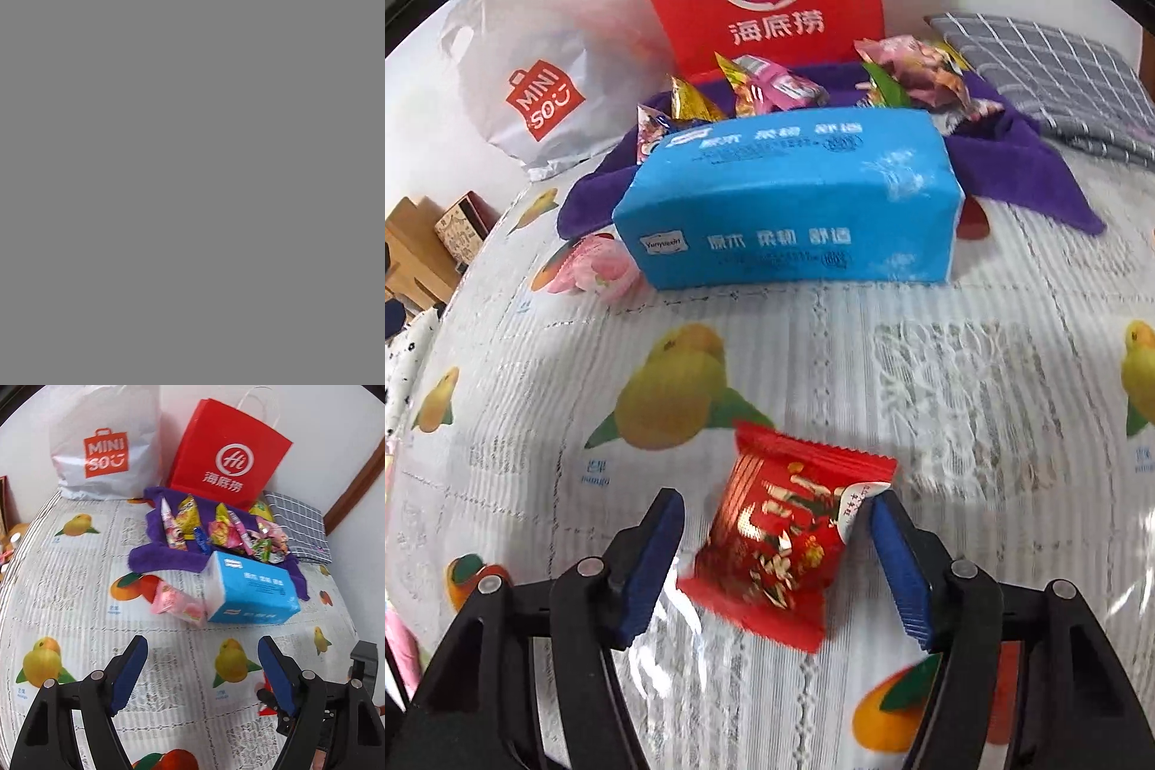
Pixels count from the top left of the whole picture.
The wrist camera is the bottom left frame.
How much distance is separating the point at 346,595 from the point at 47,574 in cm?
94.3

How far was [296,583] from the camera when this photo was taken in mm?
349

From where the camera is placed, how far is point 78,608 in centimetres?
19.8

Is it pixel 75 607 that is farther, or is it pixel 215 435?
pixel 215 435

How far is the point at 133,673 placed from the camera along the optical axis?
86mm

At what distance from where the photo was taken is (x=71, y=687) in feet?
0.201

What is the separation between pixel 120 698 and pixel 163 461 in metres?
0.514

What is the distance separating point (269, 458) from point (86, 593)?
455 millimetres

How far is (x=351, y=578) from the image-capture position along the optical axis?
54.8 centimetres

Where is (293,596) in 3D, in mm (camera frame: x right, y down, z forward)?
(164, 30, 264)

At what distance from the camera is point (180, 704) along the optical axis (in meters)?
0.169

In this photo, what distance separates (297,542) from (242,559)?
308mm

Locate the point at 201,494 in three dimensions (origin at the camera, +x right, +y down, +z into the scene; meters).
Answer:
(0.019, -0.203, 0.410)

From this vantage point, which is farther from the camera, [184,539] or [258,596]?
[184,539]

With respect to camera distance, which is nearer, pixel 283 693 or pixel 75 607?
pixel 283 693

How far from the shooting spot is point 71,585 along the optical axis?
0.211 m

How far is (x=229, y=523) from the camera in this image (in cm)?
31.5

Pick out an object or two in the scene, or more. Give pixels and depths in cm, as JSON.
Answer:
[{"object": "purple cloth", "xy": [159, 560], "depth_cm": 26.4}]
